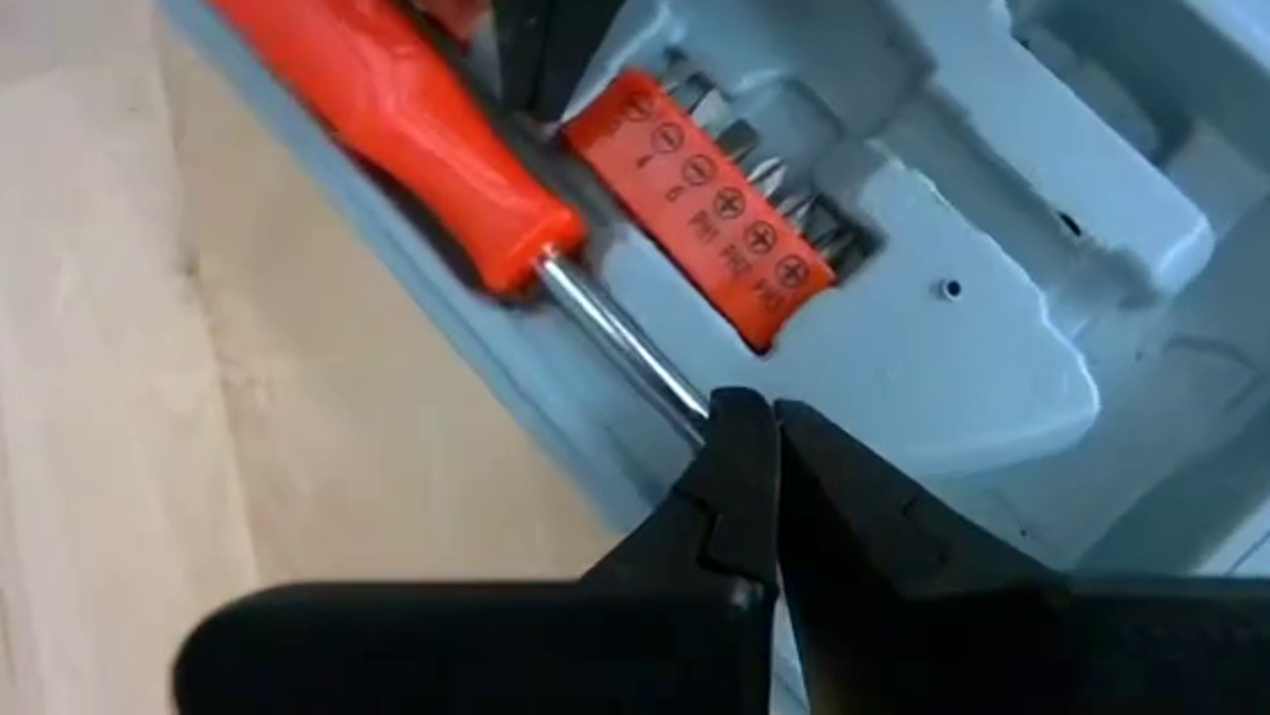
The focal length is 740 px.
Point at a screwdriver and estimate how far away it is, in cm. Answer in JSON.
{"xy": [328, 33], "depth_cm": 12.3}
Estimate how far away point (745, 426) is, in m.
0.092
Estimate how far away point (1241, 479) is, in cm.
11.6
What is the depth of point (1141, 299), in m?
0.124
